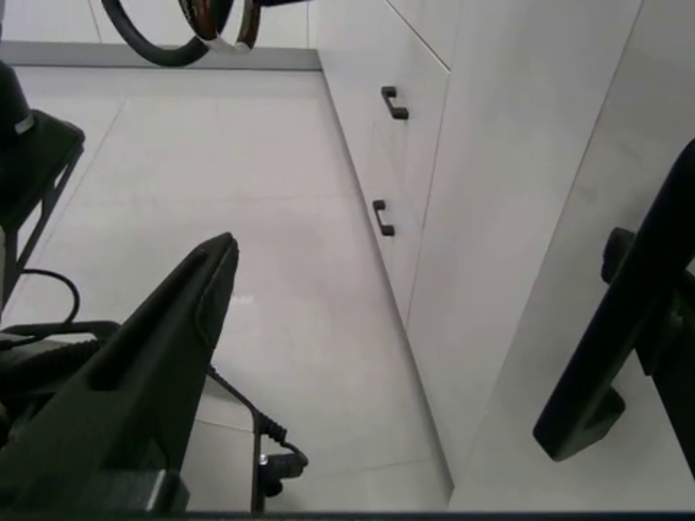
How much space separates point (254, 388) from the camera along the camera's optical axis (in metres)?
0.84

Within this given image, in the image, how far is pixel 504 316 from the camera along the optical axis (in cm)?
42.3

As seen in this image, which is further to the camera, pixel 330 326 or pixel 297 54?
pixel 297 54

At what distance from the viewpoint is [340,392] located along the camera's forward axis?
818 millimetres

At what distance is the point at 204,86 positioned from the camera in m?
1.86

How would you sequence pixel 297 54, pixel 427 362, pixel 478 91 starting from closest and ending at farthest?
pixel 478 91, pixel 427 362, pixel 297 54

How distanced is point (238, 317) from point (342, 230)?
1.121 ft

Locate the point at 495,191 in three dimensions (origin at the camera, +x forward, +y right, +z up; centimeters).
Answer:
(43.2, 14.0, 6.5)

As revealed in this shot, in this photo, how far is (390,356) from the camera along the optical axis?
2.839 feet

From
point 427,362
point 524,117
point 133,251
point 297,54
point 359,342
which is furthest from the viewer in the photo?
point 297,54

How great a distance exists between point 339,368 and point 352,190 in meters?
0.59

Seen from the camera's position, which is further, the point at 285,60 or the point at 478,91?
the point at 285,60

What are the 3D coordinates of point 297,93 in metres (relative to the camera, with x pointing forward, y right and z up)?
(1.789, -0.187, 0.632)

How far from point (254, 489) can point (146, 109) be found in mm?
1572

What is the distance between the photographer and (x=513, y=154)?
15.45 inches

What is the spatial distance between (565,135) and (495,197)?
12.8 cm

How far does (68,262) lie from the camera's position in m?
1.11

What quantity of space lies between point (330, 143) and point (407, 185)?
804mm

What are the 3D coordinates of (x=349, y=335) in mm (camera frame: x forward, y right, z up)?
(913, 5, -145)

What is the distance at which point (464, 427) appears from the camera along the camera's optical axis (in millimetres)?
554

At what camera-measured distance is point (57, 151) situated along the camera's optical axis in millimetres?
529

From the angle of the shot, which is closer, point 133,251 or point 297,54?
point 133,251

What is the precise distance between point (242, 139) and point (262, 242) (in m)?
0.54
